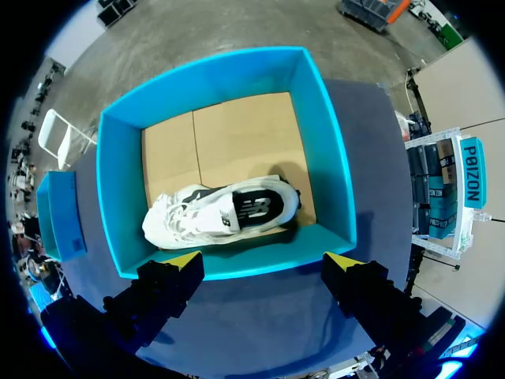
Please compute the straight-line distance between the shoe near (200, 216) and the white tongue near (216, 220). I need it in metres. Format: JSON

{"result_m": 0.027}

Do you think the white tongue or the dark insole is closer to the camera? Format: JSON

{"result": "white tongue"}

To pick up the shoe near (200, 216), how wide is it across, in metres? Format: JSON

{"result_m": 0.080}

